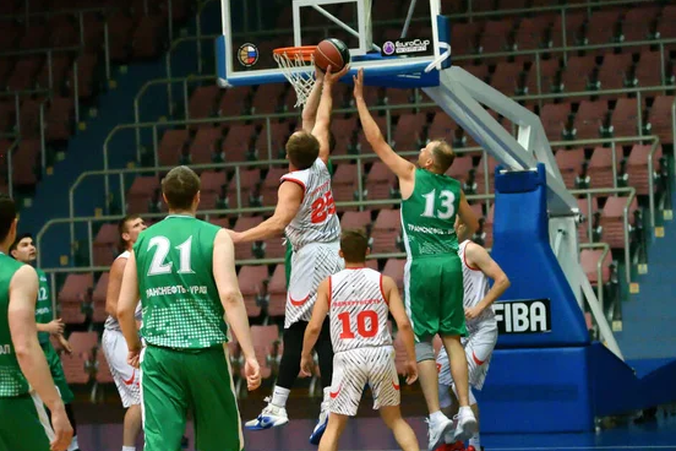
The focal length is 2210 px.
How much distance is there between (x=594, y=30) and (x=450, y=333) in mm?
13639

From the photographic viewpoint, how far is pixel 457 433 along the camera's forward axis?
14.7 meters

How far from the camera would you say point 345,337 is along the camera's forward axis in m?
13.1

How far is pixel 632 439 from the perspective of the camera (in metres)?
17.6

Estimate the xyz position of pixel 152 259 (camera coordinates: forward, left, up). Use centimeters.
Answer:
(1070, 90, -16)

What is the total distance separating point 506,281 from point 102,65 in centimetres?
1690

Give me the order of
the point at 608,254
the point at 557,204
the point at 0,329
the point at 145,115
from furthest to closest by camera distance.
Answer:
1. the point at 145,115
2. the point at 608,254
3. the point at 557,204
4. the point at 0,329

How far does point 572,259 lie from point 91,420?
20.7 ft

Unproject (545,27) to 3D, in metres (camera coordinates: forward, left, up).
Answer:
(29.10, -2.73, 2.60)

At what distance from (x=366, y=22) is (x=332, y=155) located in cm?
1218

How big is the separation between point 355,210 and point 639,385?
25.9 feet

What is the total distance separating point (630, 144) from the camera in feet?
86.7

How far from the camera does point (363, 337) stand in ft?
42.8

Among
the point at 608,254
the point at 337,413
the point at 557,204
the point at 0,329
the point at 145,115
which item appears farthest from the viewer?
the point at 145,115

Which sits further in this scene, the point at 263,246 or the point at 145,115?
the point at 145,115

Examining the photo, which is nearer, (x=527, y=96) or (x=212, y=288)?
(x=212, y=288)

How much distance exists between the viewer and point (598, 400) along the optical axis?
735 inches

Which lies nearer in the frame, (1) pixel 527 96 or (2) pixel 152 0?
(1) pixel 527 96

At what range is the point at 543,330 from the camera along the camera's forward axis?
1863 centimetres

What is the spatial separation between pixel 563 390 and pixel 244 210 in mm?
8097

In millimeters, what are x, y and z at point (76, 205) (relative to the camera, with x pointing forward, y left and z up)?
(29819, 3525, 272)

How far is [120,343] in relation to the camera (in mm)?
17158

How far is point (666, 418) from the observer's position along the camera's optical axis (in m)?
19.9
